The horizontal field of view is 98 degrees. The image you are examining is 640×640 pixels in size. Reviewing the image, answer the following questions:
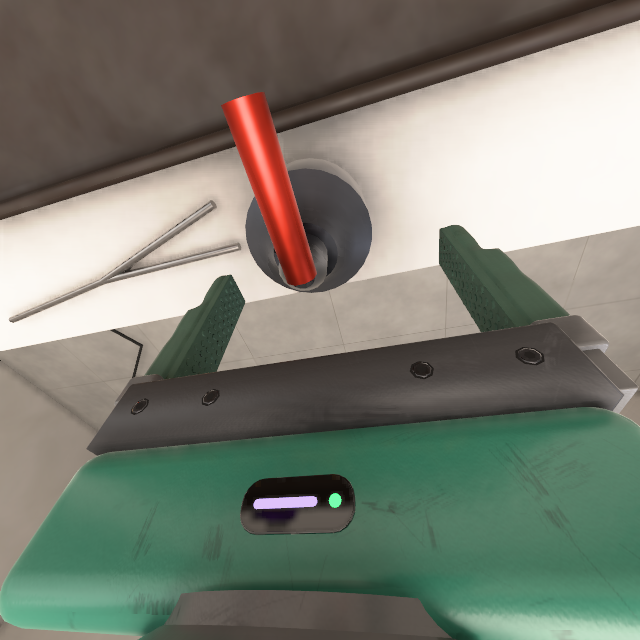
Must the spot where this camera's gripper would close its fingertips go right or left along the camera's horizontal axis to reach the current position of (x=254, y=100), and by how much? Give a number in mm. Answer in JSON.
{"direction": "left", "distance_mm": 25}

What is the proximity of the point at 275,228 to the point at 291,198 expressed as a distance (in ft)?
0.039

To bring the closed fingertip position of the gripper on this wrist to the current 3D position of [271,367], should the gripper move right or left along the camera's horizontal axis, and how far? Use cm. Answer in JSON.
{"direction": "left", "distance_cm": 1.9}

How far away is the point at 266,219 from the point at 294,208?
11mm

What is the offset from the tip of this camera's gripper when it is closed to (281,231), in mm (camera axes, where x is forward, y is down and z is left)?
(-50, -4, 21)

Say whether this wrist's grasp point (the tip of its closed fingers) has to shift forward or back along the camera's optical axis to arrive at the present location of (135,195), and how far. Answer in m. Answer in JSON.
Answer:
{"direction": "forward", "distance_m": 0.036}

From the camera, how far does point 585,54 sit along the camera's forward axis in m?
0.135

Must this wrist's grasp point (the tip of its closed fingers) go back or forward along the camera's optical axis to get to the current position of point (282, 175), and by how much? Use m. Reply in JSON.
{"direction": "back", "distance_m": 0.059}

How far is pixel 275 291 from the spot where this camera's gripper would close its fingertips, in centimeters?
9.0

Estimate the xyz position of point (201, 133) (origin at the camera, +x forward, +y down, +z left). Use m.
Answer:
(0.157, -0.107, 0.068)

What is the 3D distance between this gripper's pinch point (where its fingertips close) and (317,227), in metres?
0.028

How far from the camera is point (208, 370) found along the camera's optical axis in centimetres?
11.8

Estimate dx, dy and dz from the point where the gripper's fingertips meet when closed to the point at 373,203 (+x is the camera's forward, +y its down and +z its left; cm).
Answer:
(3.3, -5.0, -2.9)

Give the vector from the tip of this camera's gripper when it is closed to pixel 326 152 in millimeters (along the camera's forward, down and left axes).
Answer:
(16, -73, 3)

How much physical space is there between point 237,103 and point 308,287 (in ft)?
0.222

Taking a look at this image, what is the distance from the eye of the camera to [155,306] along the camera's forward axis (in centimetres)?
24.4

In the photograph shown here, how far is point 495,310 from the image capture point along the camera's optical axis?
8.8 cm

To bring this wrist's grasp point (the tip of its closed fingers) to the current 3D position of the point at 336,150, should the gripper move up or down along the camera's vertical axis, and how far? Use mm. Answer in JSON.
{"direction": "up", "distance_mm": 74}

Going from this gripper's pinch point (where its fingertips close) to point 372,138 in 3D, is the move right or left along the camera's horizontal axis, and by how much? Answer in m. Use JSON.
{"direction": "right", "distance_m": 0.024}

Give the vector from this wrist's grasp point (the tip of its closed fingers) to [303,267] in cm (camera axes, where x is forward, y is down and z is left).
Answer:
(-4.0, 0.7, 1.3)
